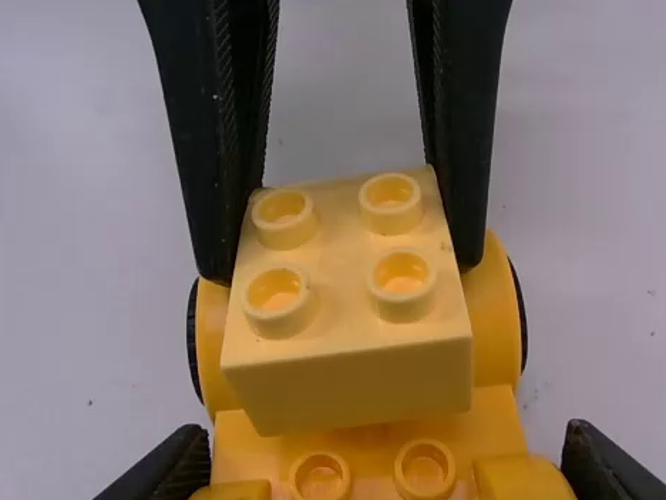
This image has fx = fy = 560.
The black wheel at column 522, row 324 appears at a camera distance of 0.102 m.
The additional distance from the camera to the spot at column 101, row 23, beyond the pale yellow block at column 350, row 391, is 0.147 m.
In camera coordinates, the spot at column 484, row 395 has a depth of 0.096 m.
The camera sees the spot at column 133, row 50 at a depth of 0.211 m.
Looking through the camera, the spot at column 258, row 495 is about 0.081 m away.
